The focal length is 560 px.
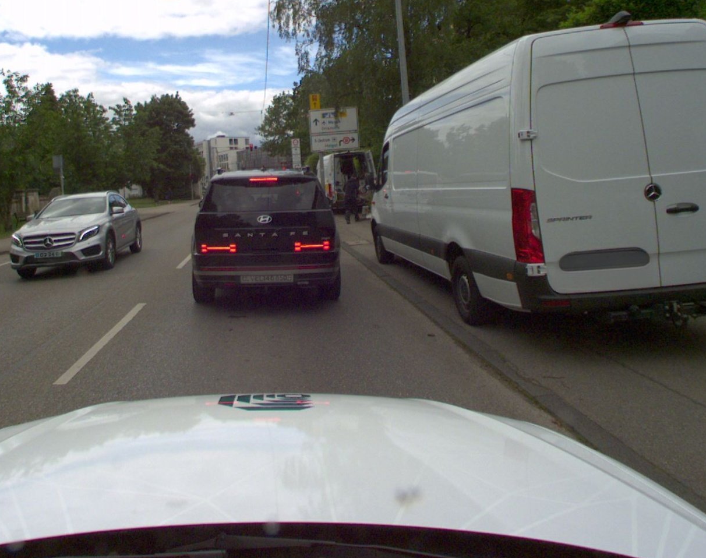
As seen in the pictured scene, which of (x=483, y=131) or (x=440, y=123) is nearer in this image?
(x=483, y=131)

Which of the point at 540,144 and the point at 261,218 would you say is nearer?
the point at 540,144

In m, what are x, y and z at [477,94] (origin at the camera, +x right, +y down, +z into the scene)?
(1.12, -1.69, 5.28)

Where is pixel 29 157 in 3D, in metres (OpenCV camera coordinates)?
(-12.61, -4.51, 19.92)

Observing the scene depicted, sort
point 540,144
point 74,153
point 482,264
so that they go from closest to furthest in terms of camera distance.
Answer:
1. point 540,144
2. point 482,264
3. point 74,153

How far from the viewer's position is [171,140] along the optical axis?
59.7 metres

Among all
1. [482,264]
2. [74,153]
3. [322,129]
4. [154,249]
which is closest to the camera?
[482,264]

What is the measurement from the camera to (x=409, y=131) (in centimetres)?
766

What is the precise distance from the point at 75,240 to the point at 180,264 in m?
2.04

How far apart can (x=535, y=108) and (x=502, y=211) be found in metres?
0.85

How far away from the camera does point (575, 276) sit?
478 centimetres

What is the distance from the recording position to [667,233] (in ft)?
15.7

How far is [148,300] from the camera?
7294mm

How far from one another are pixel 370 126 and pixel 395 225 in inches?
662

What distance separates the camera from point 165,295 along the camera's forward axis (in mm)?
7592

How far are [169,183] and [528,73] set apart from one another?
69.7m

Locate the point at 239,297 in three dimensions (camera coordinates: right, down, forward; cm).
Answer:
(-135, 22, 661)

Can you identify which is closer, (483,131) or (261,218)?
(483,131)

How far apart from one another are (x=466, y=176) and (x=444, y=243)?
1158 millimetres

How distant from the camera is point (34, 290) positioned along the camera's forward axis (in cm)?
837

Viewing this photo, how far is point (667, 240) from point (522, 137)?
1.31 metres

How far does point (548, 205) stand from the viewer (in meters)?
4.66

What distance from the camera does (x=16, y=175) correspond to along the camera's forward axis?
20288 mm
